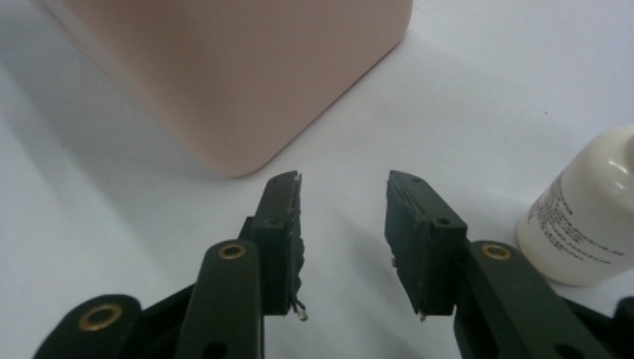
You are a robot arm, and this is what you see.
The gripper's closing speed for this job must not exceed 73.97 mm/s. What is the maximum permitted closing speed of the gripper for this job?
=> The maximum permitted closing speed is 73.97 mm/s.
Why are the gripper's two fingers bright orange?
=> They are not orange; they are black.
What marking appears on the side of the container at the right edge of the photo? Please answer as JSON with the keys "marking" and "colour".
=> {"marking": "lines of small printed text", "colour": "dark"}
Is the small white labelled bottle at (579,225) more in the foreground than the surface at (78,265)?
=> Yep.
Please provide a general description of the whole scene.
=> Two dark gripper fingers stand open above a white surface. A large, smooth pink object with rounded corners occupies the upper left, and an off-white container with dark printed text is partly visible at the right edge.
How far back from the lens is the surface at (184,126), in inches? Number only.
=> 4.9
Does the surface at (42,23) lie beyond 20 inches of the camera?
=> Nope.
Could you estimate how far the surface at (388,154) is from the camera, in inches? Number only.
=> 6.0
